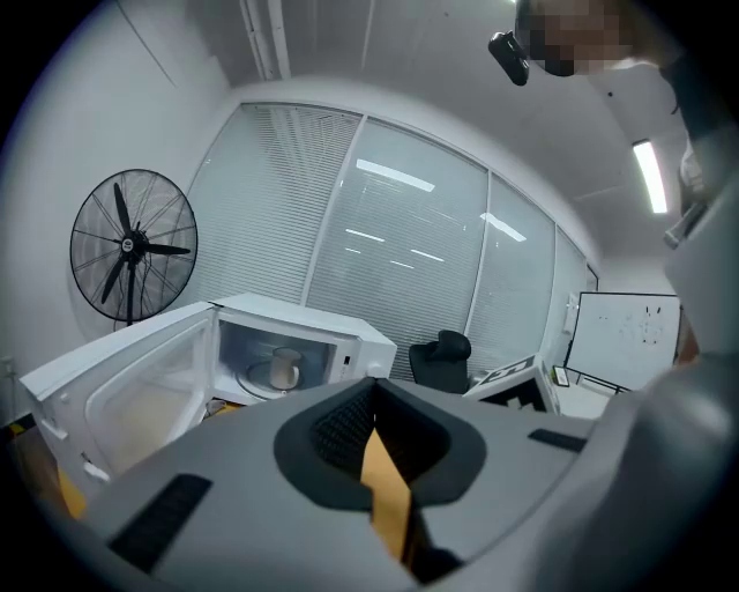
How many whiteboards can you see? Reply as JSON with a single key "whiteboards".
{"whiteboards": 1}
How far away does the cup seen at (283, 369) sit from the point where this was shot (centimetres)?
40.3 centimetres.
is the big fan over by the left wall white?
No, it's black
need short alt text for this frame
Gripper facing an open microwave in an office
